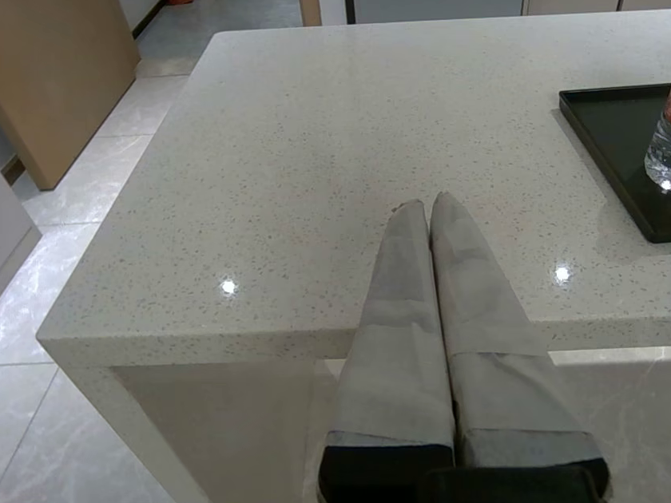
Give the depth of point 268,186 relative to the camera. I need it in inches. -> The depth of point 268,186 is 19.1 in.
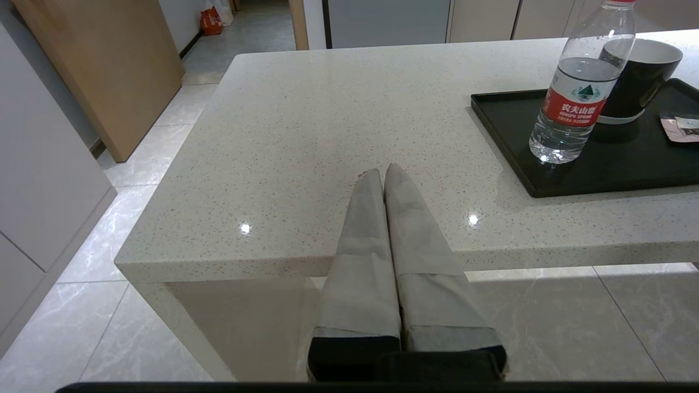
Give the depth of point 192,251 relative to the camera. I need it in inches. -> The depth of point 192,251 is 14.1 in.
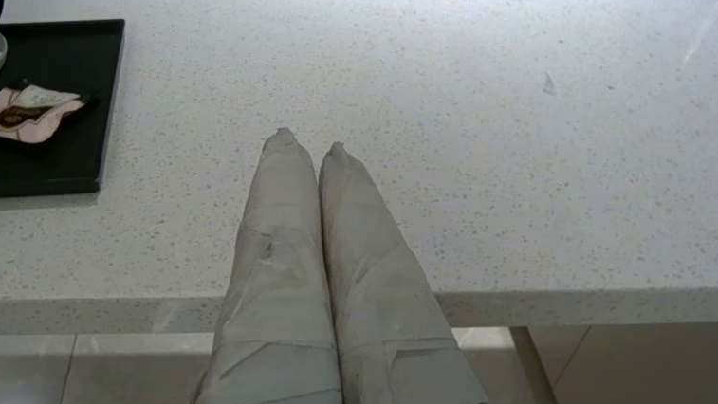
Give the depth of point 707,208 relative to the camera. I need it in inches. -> The depth of point 707,208 is 18.5 in.
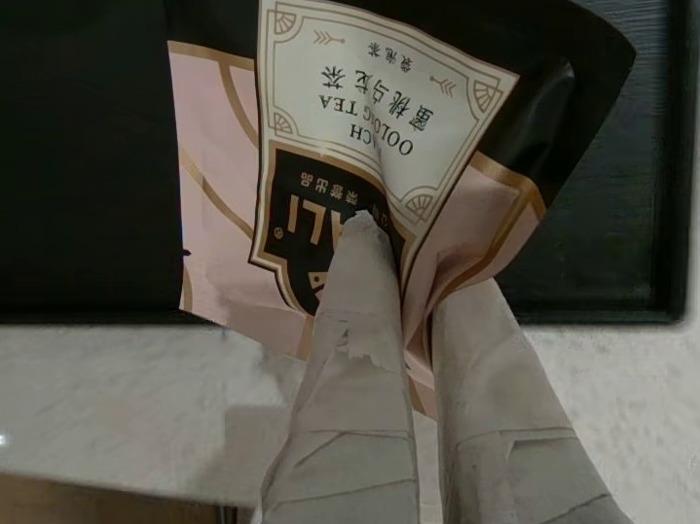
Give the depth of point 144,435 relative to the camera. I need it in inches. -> The depth of point 144,435 is 9.4 in.
